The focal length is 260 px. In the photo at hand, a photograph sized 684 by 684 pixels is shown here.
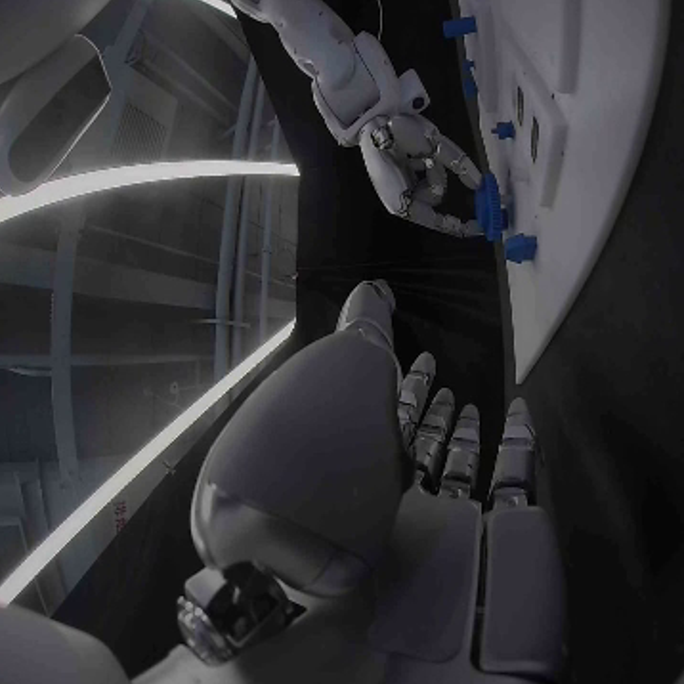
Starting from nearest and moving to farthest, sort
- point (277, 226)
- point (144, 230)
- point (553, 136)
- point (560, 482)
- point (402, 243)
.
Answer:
1. point (553, 136)
2. point (560, 482)
3. point (402, 243)
4. point (144, 230)
5. point (277, 226)

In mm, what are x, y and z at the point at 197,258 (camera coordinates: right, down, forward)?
(-1345, -603, 2175)

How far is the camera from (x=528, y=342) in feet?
0.53

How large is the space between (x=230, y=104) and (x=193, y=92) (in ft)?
1.71

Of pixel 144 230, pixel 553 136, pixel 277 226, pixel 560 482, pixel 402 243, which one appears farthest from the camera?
pixel 277 226

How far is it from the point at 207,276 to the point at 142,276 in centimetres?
68.7

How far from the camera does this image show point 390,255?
121.3 centimetres

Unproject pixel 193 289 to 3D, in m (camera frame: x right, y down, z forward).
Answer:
(-1.291, -0.351, 2.054)

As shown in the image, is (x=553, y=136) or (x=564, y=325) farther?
(x=564, y=325)

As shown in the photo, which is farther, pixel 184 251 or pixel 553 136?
pixel 184 251

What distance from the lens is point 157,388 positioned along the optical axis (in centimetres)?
190.1

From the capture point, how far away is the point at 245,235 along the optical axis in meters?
2.31

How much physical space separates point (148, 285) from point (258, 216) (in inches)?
49.15

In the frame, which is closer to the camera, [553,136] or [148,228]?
[553,136]

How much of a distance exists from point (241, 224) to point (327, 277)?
1.38 metres

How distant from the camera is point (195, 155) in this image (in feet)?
7.24

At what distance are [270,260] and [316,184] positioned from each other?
4.385 feet

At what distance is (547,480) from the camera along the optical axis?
0.12m

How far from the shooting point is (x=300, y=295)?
4.900 ft

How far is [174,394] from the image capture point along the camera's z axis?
199.1 cm

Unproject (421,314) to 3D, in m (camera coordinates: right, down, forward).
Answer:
(0.338, -0.093, 1.084)

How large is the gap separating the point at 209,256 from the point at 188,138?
1081 mm

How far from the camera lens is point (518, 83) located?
96 mm
